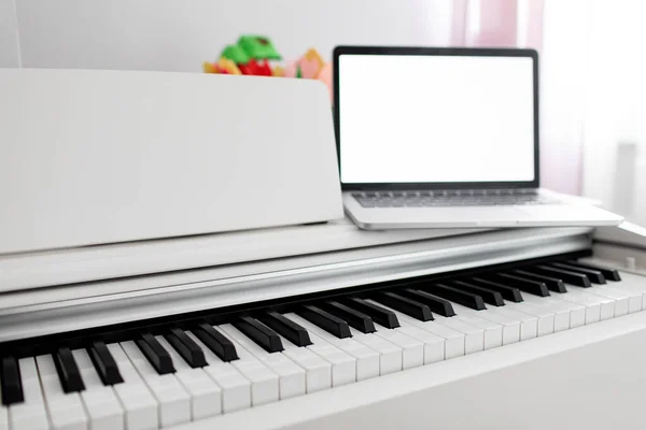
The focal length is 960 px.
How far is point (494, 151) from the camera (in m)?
1.208
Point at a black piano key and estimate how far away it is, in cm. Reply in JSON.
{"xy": [457, 296], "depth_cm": 104.5}
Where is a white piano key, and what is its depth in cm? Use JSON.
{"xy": [348, 347], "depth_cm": 91.5}
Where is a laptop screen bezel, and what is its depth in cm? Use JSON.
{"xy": [438, 53], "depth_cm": 120.3}
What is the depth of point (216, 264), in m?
0.967
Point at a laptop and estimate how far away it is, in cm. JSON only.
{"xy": [446, 141], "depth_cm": 119.7}
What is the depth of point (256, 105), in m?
1.022
